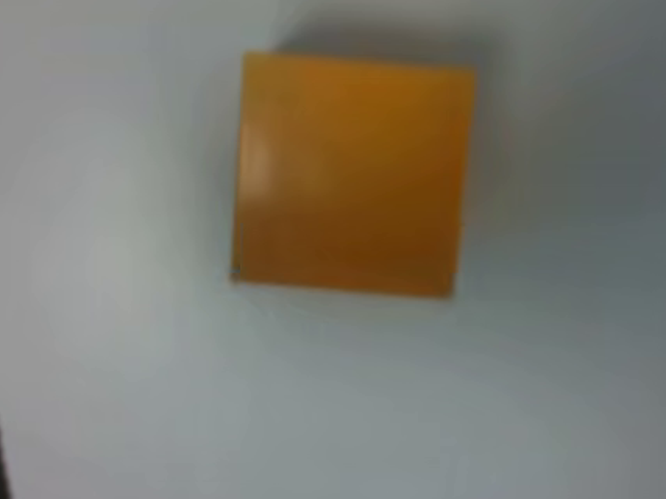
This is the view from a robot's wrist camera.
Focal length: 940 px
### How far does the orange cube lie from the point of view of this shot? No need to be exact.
About 6 in.

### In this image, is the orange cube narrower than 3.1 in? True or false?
True.

